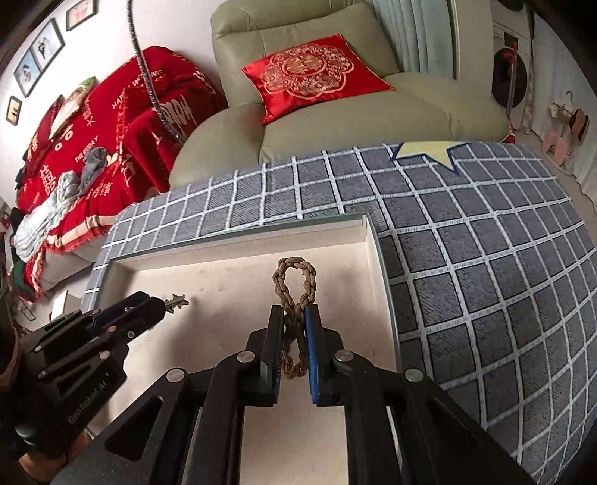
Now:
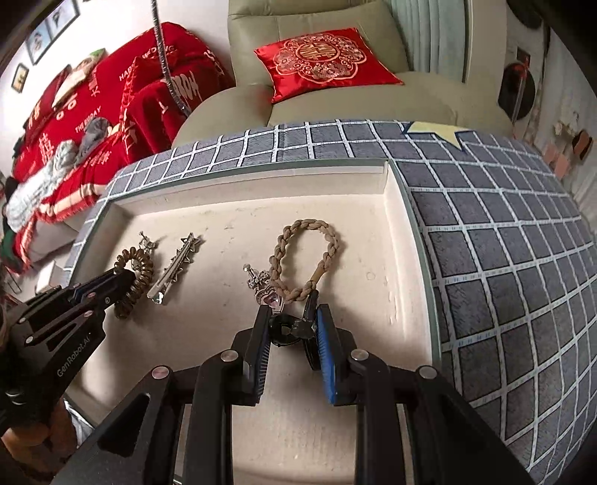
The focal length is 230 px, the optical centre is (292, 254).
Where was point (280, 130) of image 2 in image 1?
[267, 169]
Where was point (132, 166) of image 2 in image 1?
[131, 209]
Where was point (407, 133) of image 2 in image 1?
[396, 158]
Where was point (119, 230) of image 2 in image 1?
[124, 282]
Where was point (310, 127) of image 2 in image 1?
[297, 163]
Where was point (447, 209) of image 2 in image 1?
[435, 249]
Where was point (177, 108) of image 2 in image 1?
[171, 137]
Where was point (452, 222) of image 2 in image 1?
[440, 263]
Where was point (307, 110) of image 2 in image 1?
[299, 130]
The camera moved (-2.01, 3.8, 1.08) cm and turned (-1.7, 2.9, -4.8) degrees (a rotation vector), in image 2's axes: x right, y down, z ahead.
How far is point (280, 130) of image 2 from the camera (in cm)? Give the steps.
Same point in image 1: (267, 169)
Lens distortion: too large to triangulate
Estimated depth ~ 25.8 cm
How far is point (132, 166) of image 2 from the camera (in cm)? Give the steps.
Same point in image 1: (131, 209)
Lens distortion: too large to triangulate
Estimated depth ~ 29.5 cm
